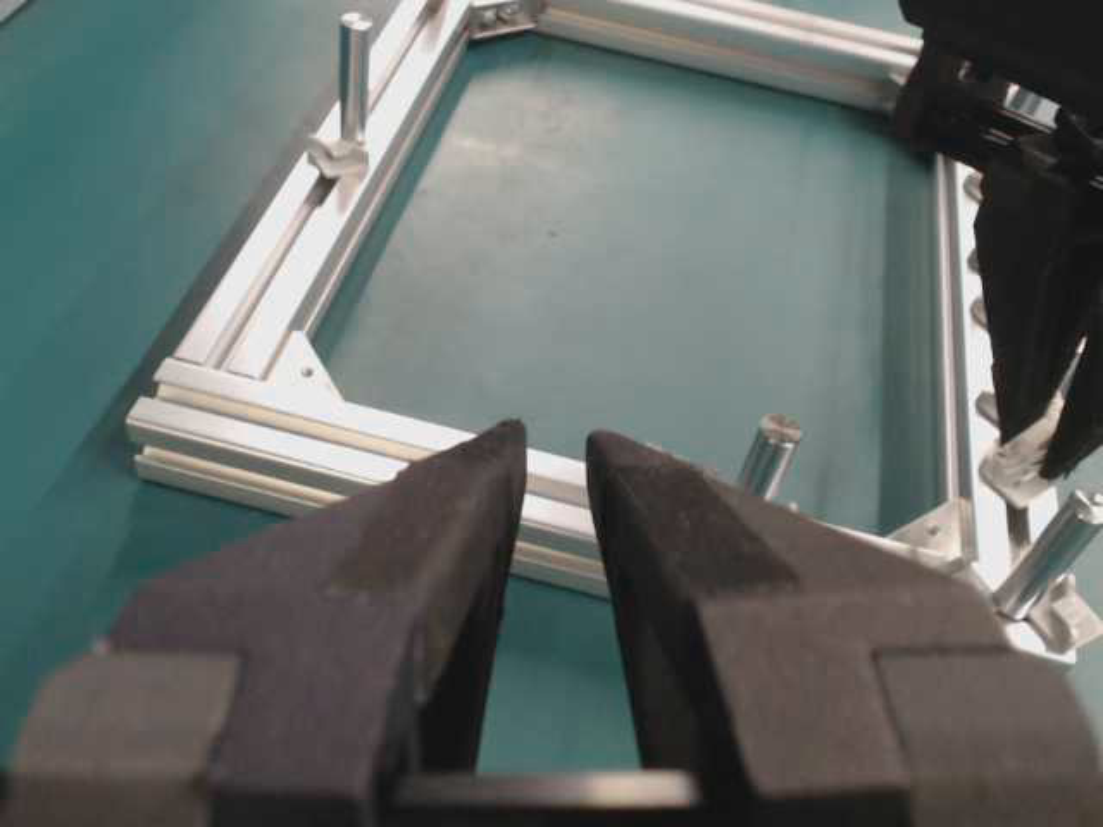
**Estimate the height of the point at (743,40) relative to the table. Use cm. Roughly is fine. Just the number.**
2

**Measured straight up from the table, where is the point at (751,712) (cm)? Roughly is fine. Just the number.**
25

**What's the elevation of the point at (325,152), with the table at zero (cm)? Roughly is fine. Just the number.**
4

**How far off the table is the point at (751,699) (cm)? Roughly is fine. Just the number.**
25

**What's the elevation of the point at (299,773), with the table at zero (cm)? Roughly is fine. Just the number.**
25

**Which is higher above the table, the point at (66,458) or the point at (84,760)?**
point at (84,760)

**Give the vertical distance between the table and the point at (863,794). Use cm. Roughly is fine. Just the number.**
25

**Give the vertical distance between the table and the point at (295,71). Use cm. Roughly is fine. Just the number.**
0

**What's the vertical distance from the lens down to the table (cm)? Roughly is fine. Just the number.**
31

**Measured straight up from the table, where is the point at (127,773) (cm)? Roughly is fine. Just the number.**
25

